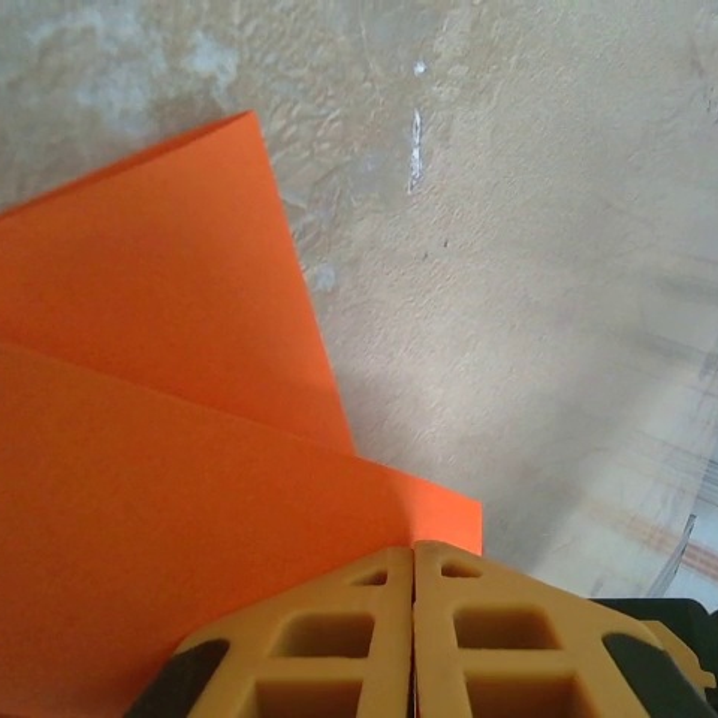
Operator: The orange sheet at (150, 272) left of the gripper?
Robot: Yes
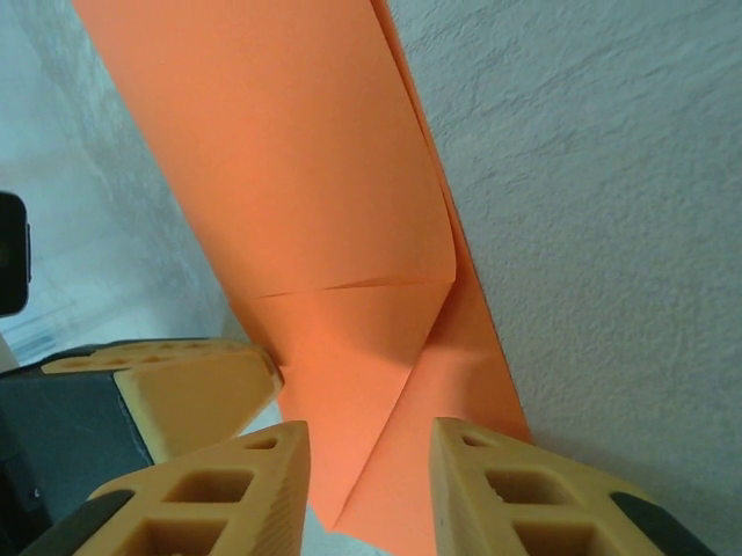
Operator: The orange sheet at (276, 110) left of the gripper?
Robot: Yes
